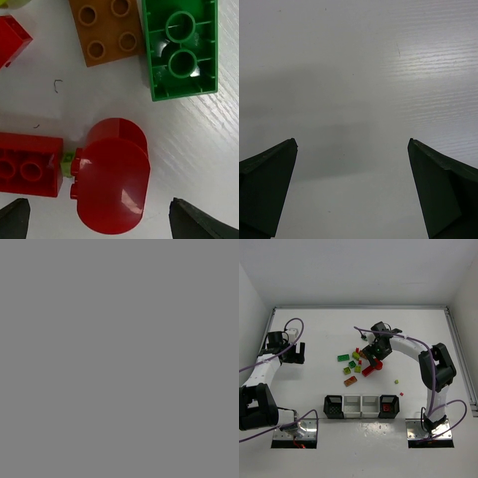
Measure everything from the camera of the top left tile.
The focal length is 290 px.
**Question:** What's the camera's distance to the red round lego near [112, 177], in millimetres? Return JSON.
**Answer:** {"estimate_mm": 155}

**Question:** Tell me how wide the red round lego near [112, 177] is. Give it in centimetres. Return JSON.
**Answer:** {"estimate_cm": 4.3}

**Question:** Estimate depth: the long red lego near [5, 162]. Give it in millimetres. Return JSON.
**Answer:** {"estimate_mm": 174}

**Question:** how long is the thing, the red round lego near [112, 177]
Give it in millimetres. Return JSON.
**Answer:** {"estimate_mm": 69}

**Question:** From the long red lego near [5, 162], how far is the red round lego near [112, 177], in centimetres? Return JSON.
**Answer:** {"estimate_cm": 6.7}

